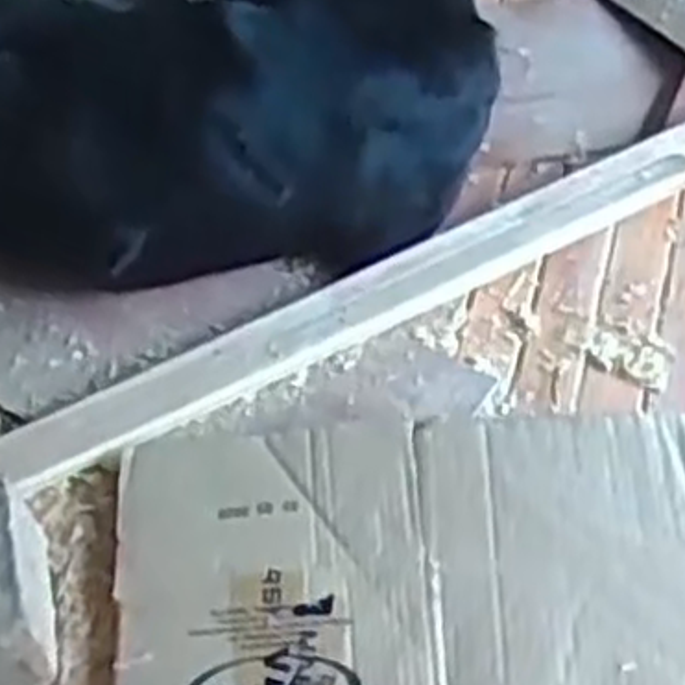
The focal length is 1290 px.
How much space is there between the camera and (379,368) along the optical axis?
3.010 ft

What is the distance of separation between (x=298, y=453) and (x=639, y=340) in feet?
0.831

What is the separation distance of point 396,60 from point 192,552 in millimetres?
365

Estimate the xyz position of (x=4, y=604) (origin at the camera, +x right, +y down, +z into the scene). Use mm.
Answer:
(-197, 153, 748)

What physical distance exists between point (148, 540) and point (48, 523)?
8.2 cm

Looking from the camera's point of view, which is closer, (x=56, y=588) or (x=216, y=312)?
(x=56, y=588)

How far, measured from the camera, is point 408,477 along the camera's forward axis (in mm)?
843

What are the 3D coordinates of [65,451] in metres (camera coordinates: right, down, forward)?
(-0.190, 0.075, 0.887)

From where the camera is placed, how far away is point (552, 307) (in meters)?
0.937

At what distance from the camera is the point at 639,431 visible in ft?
2.736

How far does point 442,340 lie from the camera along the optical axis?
3.038ft

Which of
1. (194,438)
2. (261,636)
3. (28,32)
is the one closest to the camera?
(261,636)

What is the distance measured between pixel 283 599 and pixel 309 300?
22.5 centimetres

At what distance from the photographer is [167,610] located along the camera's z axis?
801 millimetres

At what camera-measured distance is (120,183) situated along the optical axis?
0.879 meters

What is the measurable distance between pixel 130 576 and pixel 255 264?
0.264 metres

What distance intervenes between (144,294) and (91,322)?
0.045 meters

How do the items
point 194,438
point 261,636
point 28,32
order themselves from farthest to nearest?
point 28,32 → point 194,438 → point 261,636

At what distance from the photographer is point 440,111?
36.50 inches

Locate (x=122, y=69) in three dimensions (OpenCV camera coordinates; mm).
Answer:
(-150, -186, 904)

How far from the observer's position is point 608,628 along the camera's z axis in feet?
2.475
